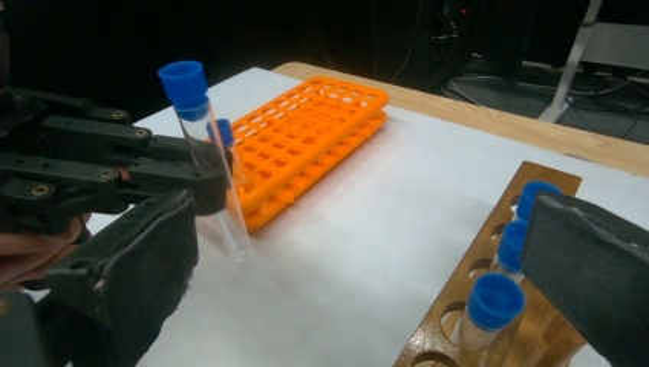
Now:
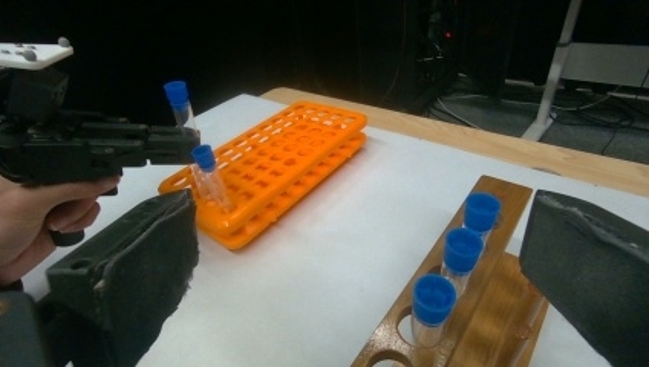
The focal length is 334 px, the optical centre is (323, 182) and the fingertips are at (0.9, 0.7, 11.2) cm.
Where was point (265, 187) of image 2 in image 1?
[282, 166]
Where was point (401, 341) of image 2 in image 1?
[447, 342]
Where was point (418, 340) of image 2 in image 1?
[465, 341]
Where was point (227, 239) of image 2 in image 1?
[243, 219]
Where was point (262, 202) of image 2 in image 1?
[279, 182]
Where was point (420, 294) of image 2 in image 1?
[482, 296]
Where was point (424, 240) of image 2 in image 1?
[451, 227]
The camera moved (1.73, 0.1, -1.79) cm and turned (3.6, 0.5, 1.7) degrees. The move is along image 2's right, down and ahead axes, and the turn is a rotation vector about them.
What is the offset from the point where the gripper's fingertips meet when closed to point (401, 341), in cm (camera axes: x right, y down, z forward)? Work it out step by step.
Match in image 1: (447, 342)
Lens distortion: small
With the camera's turn undone = (447, 342) rotated by (-3.6, -0.5, -1.7) degrees = (453, 364)
Shift in x = 453 - 401 = 52 px
Pixels from centre = 453 - 323 = 130 px
Depth = (focal length · move right - pixels from centre · move ahead) / shift = (334 · 1.73 - 130 · (-1.79)) / 52 = (577.82 - (-232.7)) / 52 = 810.52 / 52 = 15.6 cm
Right of the camera = (x - centre x) · depth / focal length = (401 - 323) · 15.6 / 334 = 3.6 cm
Down from the camera = (y - centre y) · depth / focal length = (341 - 182) · 15.6 / 334 = 7.4 cm
From the fingertips = (right, down, depth) - fingertips = (3.6, 7.4, 15.6) - (0.9, 0.7, 11.2) = (2.7, 6.7, 4.4) cm
Between the fingers? no
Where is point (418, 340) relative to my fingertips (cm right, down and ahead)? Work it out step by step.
Match in image 1: (465, 341)
Lens distortion: small
With the camera's turn undone = (465, 341) rotated by (-3.6, -0.5, -1.7) degrees = (471, 362)
Shift in x = 471 - 418 = 53 px
Pixels from centre = 471 - 323 = 148 px
Depth = (focal length · move right - pixels from centre · move ahead) / shift = (334 · 1.73 - 148 · (-1.79)) / 53 = (577.82 - (-264.92)) / 53 = 842.74 / 53 = 15.9 cm
Right of the camera = (x - centre x) · depth / focal length = (418 - 323) · 15.9 / 334 = 4.5 cm
Down from the camera = (y - centre y) · depth / focal length = (340 - 182) · 15.9 / 334 = 7.5 cm
From the fingertips = (right, down, depth) - fingertips = (4.5, 7.5, 15.9) - (0.9, 0.7, 11.2) = (3.6, 6.8, 4.7) cm
Between the fingers? no
